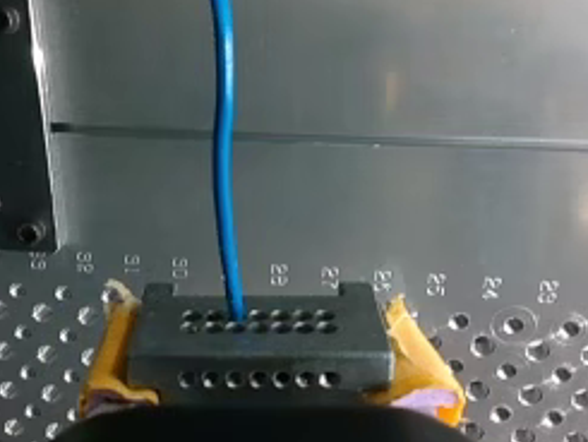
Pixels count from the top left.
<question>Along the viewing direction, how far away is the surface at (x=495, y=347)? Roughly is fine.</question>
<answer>0.29 meters, roughly.</answer>
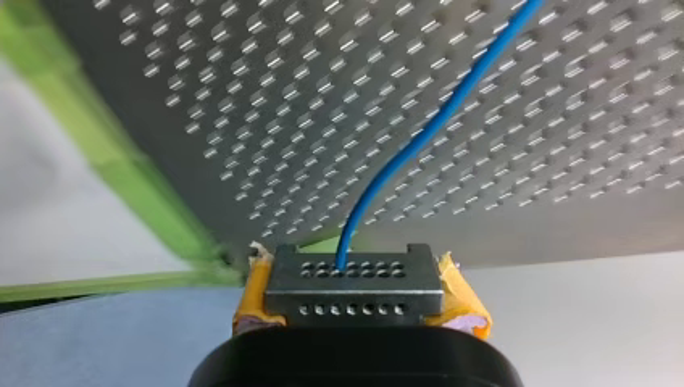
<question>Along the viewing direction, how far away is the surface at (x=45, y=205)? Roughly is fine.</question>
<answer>0.38 meters, roughly.</answer>
